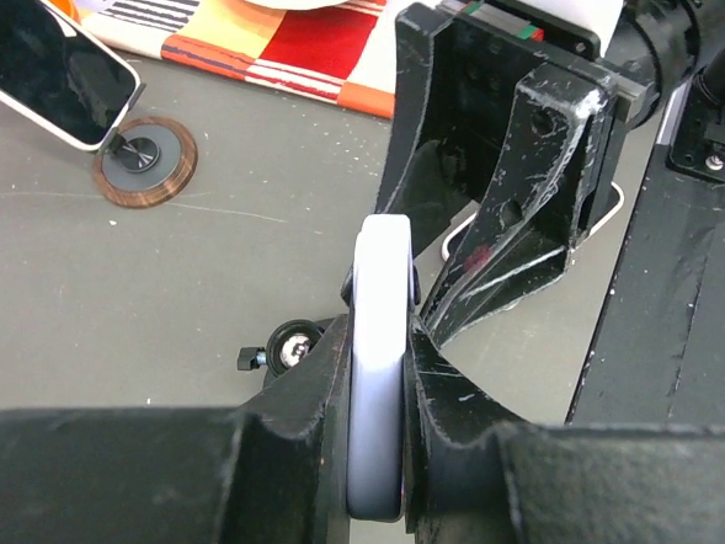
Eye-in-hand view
How much distance separates the camera from the spot at column 257, row 192 (millimetres)? -> Looks like 422 mm.
what is distance of the spot at column 629, row 170 to the camera
Give it in millimetres. -> Depth: 408 mm.
For this photo, is the spot at column 406, row 24 or the spot at column 278, row 16 closer to the camera? -> That's the spot at column 406, row 24.
Which is closer to the camera if you compare the spot at column 454, row 129 and the spot at column 143, row 326? -> The spot at column 454, row 129 is the nearer one.
